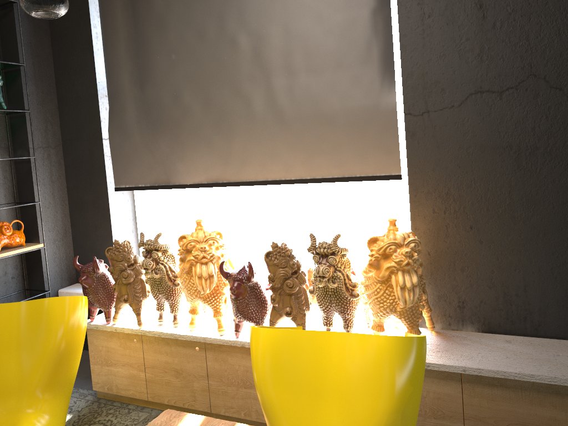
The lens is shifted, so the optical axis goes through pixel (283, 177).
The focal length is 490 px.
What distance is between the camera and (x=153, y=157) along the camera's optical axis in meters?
3.57

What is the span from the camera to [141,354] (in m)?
2.97

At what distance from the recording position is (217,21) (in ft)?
10.6

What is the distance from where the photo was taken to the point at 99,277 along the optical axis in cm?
301

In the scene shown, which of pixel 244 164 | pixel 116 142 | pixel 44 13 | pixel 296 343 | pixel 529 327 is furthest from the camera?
pixel 44 13

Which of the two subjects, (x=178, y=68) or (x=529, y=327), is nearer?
(x=529, y=327)

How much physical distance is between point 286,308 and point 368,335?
0.86 m

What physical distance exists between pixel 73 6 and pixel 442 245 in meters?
3.18

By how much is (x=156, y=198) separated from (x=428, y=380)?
340cm

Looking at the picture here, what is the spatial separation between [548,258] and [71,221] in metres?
3.40

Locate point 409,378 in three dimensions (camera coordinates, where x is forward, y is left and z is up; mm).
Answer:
(1608, -410, -657)

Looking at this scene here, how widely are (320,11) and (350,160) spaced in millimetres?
904

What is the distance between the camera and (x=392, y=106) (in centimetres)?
280

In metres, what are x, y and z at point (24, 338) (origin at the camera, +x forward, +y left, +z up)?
(2.41, 1.27, -0.79)

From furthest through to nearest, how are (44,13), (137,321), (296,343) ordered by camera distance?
1. (44,13)
2. (137,321)
3. (296,343)

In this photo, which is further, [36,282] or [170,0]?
[36,282]

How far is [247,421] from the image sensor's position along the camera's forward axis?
107 inches

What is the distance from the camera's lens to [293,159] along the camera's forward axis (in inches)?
122

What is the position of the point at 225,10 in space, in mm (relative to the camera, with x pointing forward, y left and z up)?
(3207, 382, 1089)

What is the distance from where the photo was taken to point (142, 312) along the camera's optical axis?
322cm

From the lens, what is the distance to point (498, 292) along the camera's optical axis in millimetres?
2452

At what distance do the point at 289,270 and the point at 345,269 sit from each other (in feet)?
0.92

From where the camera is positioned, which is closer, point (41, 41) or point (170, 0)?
point (170, 0)
